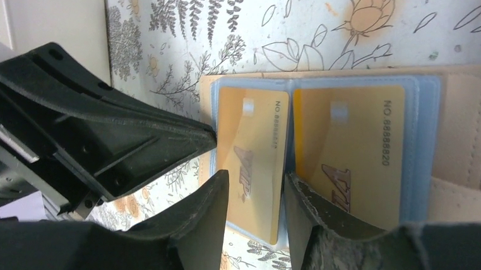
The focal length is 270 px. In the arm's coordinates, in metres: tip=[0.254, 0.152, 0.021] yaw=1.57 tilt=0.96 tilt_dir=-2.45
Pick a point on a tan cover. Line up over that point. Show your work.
Tan cover: pixel (466, 114)
Spot straight below the gripper: (262, 173)
Error right in the picture: about 0.088 m
Error up in the picture: about 0.037 m
Picture right, in the arm's axes = (cos(yaw), sin(yaw)) = (cos(1.57), sin(1.57)) = (0.001, 1.000)
Picture up, in the arm's axes = (-sin(yaw), cos(yaw)) = (-1.000, 0.001)
Move = error right * picture right + error up * picture up = 0.088 * (0.001, 1.000) + 0.037 * (-1.000, 0.001) = (-0.037, 0.088) m
Goal = tip + move = (0.254, 0.152) + (-0.037, 0.088) = (0.217, 0.240) m
Distance to move = sqrt((-0.037)^2 + 0.088^2) = 0.095 m
Lined up before the move (within 0.02 m)? 0.095 >= 0.02, so no
